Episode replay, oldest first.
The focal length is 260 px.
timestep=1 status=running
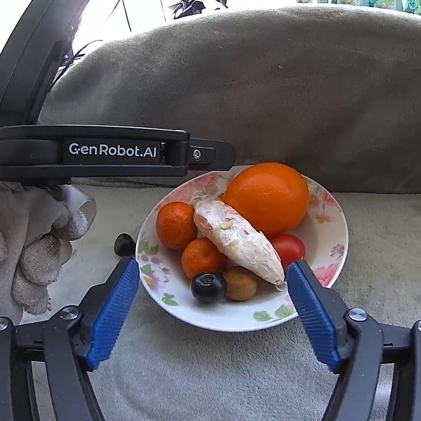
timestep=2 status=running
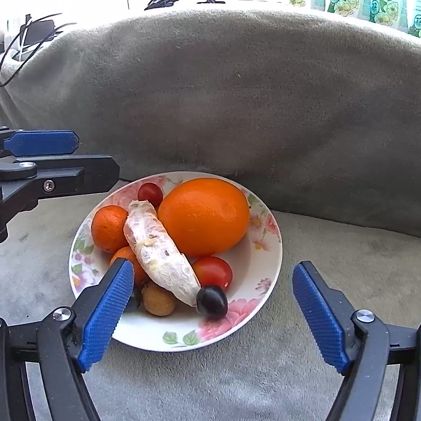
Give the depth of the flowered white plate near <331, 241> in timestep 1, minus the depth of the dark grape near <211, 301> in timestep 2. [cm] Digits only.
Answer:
2.7
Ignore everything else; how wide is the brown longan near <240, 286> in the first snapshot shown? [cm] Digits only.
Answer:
2.2
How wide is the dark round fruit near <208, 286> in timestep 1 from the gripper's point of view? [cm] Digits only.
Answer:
2.5
